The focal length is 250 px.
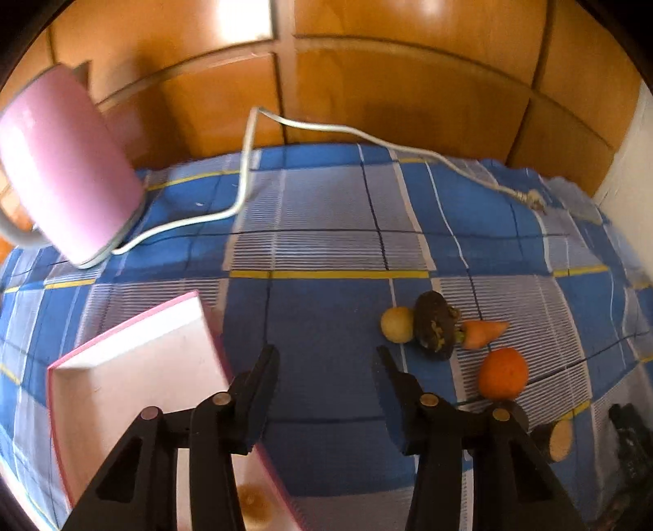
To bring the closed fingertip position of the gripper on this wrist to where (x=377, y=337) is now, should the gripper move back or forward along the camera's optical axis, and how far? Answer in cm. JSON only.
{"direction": "forward", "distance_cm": 4.1}

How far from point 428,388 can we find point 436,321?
51mm

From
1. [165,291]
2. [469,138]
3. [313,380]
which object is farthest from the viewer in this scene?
[469,138]

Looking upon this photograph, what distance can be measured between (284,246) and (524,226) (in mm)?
269

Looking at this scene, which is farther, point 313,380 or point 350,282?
point 350,282

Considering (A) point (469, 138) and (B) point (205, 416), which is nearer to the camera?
(B) point (205, 416)

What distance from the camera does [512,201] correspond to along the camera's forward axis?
0.22 metres

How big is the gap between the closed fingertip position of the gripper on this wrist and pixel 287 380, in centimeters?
4.3

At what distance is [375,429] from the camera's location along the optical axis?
13.7 cm

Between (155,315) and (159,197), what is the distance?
203 millimetres

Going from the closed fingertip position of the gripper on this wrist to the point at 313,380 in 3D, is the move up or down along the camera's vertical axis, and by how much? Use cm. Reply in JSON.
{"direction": "down", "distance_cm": 2.8}

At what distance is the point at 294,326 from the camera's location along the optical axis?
17.4cm

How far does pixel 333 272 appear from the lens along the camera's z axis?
0.20m

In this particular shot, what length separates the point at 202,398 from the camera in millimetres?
139

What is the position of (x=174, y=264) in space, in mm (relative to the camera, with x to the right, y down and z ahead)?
(-138, -19, 201)

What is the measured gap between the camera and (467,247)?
0.22 metres

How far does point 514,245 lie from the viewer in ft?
0.72

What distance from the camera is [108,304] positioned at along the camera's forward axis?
0.18m

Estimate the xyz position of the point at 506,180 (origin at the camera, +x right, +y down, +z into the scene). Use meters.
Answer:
(0.291, -0.165, 0.296)

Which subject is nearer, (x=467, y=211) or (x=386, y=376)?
(x=386, y=376)

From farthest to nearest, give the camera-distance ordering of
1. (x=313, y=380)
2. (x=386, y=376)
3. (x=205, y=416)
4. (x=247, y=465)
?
(x=313, y=380) > (x=247, y=465) > (x=386, y=376) > (x=205, y=416)

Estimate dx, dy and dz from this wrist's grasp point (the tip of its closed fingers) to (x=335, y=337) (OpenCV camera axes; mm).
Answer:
(8, 2, 41)

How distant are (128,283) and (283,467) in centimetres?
21.3

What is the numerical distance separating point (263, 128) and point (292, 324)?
0.28 m

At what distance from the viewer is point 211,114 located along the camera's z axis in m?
0.27

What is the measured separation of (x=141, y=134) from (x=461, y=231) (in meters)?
0.47

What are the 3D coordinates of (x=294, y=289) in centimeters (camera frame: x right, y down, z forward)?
(-2.3, 0.4, 19.0)
